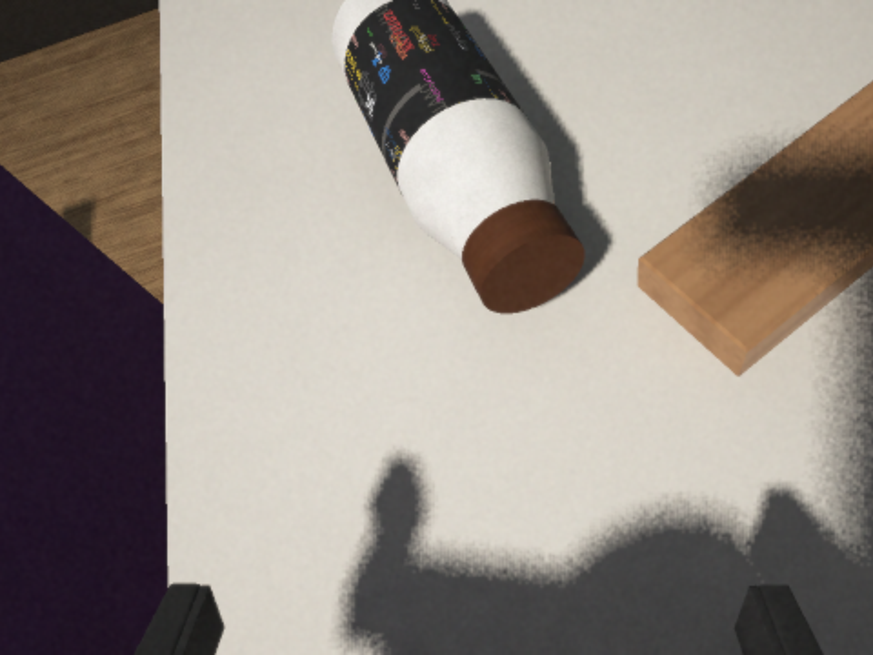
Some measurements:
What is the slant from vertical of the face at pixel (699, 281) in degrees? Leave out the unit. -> 90
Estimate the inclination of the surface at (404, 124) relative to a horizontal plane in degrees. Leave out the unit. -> 37
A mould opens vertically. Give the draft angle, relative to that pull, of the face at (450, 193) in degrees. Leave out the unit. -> 49
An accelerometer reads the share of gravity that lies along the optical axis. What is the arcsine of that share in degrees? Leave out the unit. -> 58
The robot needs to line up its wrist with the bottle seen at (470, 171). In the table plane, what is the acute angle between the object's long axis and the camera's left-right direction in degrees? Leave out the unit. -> 69
